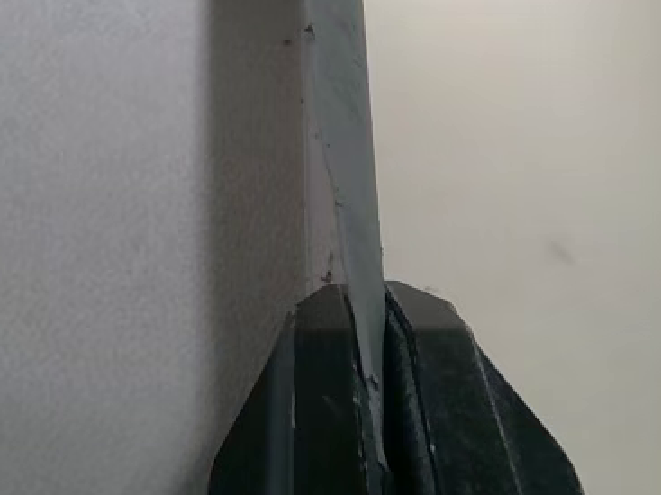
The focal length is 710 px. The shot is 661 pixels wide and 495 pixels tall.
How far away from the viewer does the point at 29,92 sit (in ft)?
0.40

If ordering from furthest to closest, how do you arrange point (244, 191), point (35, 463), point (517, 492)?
point (244, 191), point (35, 463), point (517, 492)

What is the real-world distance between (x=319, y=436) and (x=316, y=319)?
0.054ft

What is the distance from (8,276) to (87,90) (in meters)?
0.04

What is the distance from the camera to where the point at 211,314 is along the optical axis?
103mm

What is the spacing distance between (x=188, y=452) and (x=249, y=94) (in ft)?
0.20

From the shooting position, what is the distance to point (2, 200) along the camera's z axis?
0.11 metres

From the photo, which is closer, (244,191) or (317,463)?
(317,463)

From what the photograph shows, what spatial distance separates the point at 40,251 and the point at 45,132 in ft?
0.08

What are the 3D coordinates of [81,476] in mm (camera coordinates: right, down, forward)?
(-32, 30, 90)

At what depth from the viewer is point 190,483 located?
0.09m

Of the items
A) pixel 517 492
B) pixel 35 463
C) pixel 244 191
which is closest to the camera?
pixel 517 492

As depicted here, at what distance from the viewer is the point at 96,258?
0.352 ft

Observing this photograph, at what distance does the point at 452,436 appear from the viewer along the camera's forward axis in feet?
0.21

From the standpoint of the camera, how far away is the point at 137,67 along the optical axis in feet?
0.41

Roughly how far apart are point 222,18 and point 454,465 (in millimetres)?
95

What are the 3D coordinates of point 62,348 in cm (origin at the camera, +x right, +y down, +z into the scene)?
(-3.8, 1.4, 10.0)

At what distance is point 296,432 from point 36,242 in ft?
0.21

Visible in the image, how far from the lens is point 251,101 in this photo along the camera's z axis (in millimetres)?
121

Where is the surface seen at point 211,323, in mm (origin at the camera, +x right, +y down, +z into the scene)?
(-17, 11, 102)

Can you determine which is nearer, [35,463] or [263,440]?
[263,440]

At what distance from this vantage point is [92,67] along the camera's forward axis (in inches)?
4.91

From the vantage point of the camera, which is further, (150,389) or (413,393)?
(150,389)
